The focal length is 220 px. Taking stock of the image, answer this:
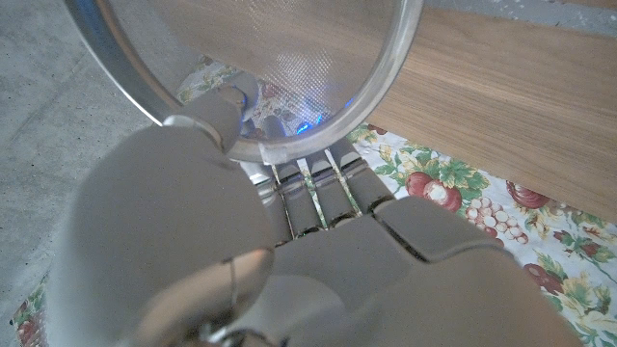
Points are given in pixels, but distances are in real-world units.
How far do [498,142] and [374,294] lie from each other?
0.403m

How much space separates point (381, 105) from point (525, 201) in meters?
0.291

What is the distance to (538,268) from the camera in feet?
1.110

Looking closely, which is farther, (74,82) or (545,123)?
(74,82)

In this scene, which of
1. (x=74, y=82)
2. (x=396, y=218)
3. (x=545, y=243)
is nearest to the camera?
(x=396, y=218)

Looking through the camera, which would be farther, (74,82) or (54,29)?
(74,82)

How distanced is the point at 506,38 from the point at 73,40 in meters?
0.814

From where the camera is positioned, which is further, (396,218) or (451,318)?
(396,218)

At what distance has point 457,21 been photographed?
0.232 metres

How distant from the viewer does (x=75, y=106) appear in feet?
1.809

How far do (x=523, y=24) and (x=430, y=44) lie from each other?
0.083 m

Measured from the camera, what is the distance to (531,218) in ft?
1.194

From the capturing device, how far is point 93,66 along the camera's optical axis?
55.1 centimetres

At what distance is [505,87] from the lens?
260 mm

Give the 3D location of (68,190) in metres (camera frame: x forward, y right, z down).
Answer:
(0.607, -0.659, 0.030)

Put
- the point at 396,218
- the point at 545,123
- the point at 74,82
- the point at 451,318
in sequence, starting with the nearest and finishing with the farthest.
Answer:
the point at 451,318, the point at 396,218, the point at 545,123, the point at 74,82

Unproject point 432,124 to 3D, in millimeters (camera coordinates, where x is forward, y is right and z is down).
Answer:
(380, 227, -87)

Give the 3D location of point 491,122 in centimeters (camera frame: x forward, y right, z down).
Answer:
(31.1, 27.1, -7.4)

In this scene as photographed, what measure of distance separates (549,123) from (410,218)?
0.340 meters

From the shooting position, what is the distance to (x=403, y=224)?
0.070 metres

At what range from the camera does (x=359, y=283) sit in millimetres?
57

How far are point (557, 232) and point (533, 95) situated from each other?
24.3 cm

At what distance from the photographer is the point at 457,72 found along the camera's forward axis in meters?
0.278
